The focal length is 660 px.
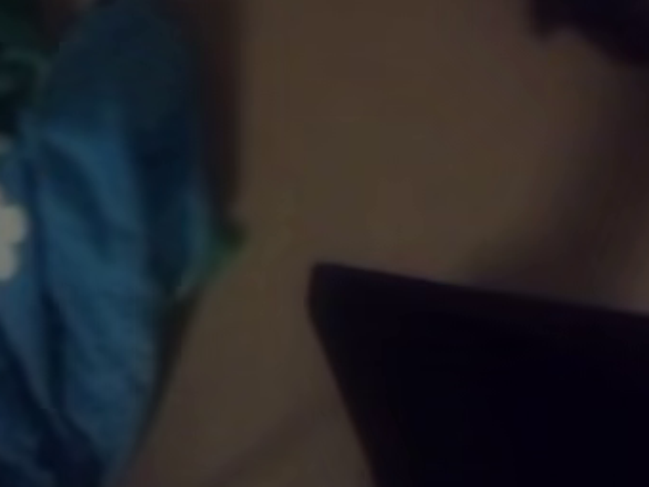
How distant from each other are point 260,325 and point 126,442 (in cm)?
9.1

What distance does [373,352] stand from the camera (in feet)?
0.314

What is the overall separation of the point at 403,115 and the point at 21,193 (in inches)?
7.38

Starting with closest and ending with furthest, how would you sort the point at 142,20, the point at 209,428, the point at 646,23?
the point at 646,23 → the point at 142,20 → the point at 209,428

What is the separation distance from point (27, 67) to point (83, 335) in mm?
143

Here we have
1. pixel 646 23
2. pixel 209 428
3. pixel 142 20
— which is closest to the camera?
pixel 646 23

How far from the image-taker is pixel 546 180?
32.1 centimetres

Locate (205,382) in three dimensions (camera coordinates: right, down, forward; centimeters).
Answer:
(-6.0, 7.5, 34.0)

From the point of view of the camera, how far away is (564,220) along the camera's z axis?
322 mm

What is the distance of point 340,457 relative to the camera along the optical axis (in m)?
0.338

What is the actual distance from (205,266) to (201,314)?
2.8 centimetres

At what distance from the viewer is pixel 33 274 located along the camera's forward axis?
27.7 centimetres

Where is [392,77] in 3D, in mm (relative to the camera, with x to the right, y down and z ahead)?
(36, -81, 323)

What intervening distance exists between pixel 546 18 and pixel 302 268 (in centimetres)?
17.9

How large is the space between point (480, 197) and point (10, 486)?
0.943 ft

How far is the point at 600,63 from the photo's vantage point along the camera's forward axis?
0.315m

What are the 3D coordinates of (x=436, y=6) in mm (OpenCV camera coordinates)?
(62, -116, 319)

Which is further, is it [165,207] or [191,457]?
[191,457]

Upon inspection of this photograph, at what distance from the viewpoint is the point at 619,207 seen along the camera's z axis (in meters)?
0.320

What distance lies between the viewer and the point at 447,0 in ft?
1.045

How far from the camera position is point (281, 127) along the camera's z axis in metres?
0.329

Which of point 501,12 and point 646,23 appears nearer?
point 646,23

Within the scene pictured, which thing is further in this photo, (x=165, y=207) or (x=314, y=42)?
(x=314, y=42)
